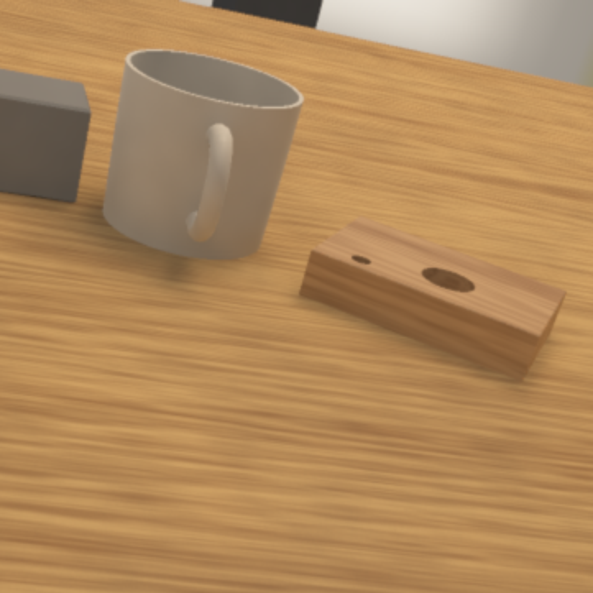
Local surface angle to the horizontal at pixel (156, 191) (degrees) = 88
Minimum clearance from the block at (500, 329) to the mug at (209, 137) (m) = 0.035
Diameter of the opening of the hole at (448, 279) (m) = 0.026
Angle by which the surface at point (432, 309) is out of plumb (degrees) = 0
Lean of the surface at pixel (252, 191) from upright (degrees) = 2
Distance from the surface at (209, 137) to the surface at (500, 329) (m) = 0.152
